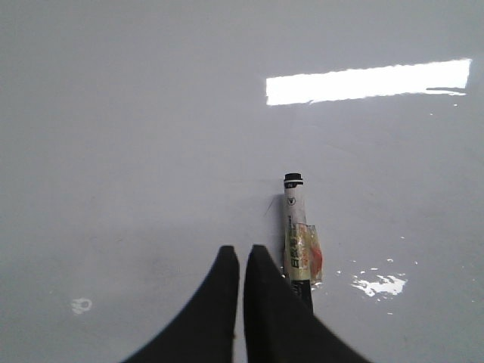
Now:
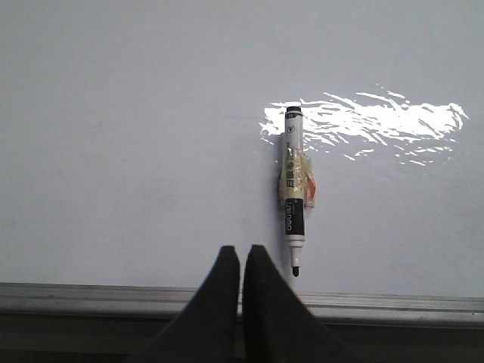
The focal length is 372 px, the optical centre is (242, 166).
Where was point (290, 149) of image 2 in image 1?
[291, 224]
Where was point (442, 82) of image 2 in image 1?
[452, 120]
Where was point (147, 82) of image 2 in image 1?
[137, 151]
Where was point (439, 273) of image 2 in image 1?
[454, 339]
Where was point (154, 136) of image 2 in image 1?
[150, 212]
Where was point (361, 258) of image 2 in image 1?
[373, 330]
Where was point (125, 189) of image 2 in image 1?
[125, 275]
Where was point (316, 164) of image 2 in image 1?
[321, 228]
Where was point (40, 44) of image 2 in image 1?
[20, 117]
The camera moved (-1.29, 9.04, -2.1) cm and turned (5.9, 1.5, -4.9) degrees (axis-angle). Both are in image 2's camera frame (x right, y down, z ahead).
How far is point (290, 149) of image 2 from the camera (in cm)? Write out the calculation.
Same point in image 1: (291, 224)
Lens distortion: small
Without the rotation = (291, 224) rotated by (-5.9, -1.5, 4.9) degrees = (275, 267)
Shift in y = 267 - 149 = 118 px
Pixels from centre = 267 - 166 = 101 px
Depth = (focal length · move down - pixels from centre · move ahead) / shift = (372 · 9.04 - 101 · (-2.1)) / 118 = (3362.88 - (-212.1)) / 118 = 3574.98 / 118 = 30.3 cm
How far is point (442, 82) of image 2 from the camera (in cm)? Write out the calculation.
Same point in image 1: (452, 120)
Lens distortion: small
Without the rotation = (452, 120) rotated by (-5.9, -1.5, 4.9) degrees = (440, 176)
Shift in y = 176 - 82 = 94 px
Pixels from centre = 176 - 166 = 10 px
Depth = (focal length · move down - pixels from centre · move ahead) / shift = (372 · 9.04 - 10 · (-2.1)) / 94 = (3362.88 - (-21)) / 94 = 3383.88 / 94 = 36.0 cm
